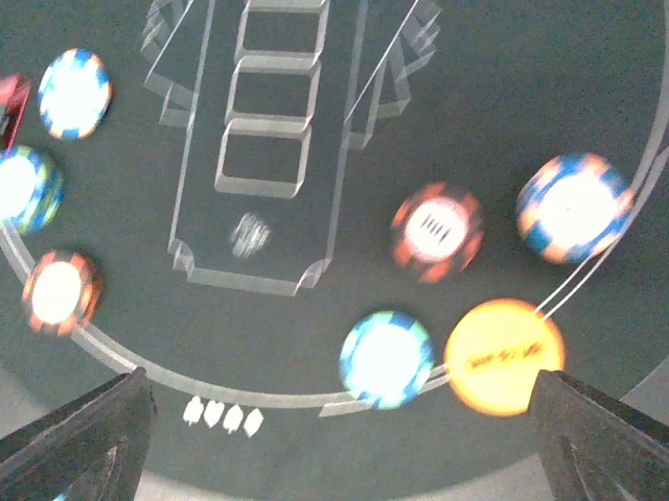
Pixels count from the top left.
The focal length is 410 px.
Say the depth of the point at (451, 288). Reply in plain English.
The distance between the lens and the point at (451, 288) is 8 inches.
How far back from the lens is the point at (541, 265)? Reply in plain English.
The photo places the point at (541, 265) at a depth of 7 inches.
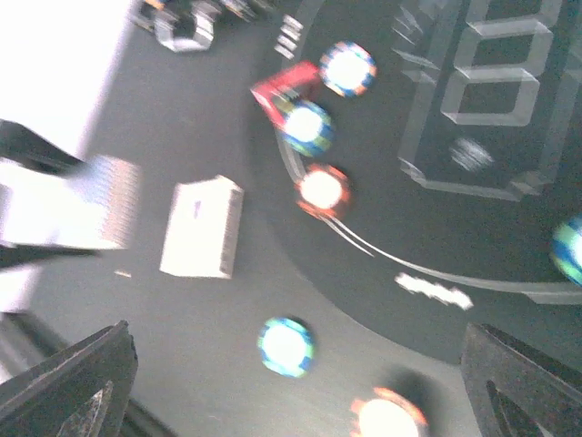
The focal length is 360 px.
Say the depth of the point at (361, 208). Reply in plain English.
The distance between the lens and the point at (361, 208) is 10 inches.
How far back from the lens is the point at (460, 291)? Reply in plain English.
The photo places the point at (460, 291) at a depth of 8 inches.
